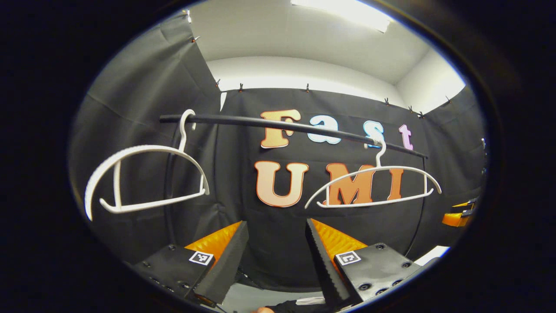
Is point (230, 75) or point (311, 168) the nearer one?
point (311, 168)

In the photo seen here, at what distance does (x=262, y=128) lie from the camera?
94.8 cm

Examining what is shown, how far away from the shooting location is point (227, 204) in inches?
31.82

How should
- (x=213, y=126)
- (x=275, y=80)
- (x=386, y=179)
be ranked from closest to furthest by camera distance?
1. (x=386, y=179)
2. (x=213, y=126)
3. (x=275, y=80)

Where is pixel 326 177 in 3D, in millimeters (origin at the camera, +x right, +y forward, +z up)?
(292, 782, -127)

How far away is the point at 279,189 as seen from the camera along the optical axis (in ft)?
2.623

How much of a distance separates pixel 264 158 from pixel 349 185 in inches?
21.99

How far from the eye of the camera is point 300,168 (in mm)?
811

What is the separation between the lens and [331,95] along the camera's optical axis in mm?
1033

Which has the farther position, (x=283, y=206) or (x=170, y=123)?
(x=283, y=206)

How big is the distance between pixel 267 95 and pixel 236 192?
3.038 ft

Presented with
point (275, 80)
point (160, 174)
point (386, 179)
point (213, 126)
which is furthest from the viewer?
point (275, 80)

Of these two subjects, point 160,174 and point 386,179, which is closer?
point 160,174

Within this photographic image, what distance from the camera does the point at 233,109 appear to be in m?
1.062

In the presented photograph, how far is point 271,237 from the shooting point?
76.9cm

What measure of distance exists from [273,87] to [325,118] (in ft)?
2.125

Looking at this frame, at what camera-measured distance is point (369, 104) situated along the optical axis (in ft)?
3.065

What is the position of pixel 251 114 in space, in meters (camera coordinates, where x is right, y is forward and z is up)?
(-0.206, 1.022, 0.392)

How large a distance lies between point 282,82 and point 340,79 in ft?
3.025

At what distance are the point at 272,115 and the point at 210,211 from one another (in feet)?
2.844

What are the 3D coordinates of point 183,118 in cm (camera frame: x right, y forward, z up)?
(-16.5, 19.2, 8.1)

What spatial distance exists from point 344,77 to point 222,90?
1.834m

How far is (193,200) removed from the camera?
0.636 meters
